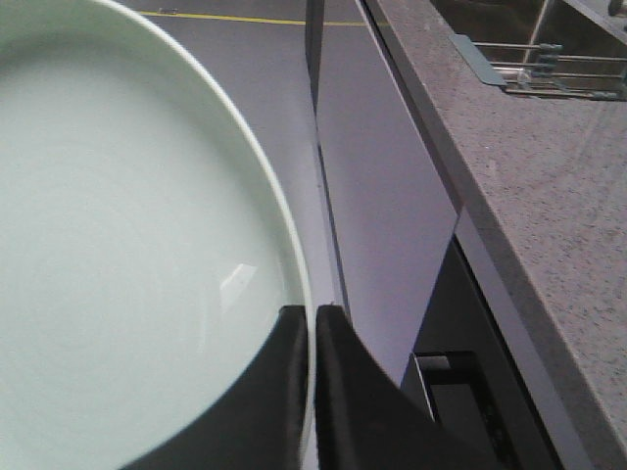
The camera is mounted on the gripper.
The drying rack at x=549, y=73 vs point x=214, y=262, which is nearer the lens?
Point x=214, y=262 is nearer the lens.
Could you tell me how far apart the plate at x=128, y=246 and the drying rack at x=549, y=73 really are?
About 93.7 cm apart.
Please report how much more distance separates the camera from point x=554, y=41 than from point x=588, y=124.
It's 50.9 cm farther away.
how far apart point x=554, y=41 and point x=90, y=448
Roughly 127.7 cm in a straight line.
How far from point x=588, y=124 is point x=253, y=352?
~64.2 cm
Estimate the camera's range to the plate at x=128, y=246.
It's 14.9 cm away.
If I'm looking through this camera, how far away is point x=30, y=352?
Approximately 15.4 cm.
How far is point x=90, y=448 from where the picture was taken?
Roughly 14.7 cm.
